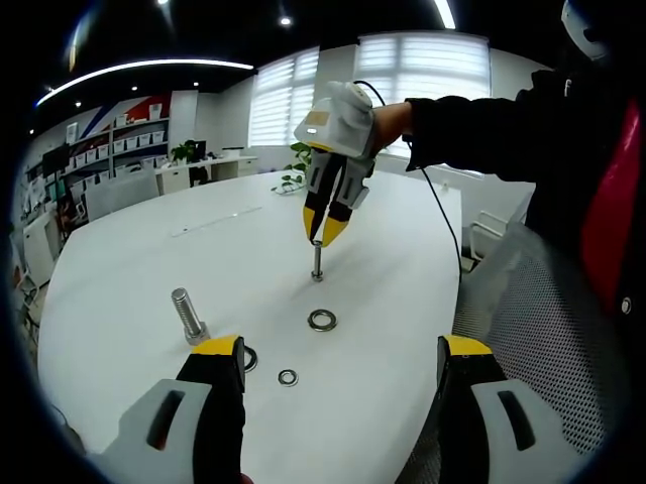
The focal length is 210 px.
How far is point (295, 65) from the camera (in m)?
2.603
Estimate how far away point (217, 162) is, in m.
2.579
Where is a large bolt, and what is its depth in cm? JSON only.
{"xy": [196, 332], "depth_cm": 18.5}
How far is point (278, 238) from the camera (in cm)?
44.9
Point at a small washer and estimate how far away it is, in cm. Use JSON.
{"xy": [315, 313], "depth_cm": 26.0}
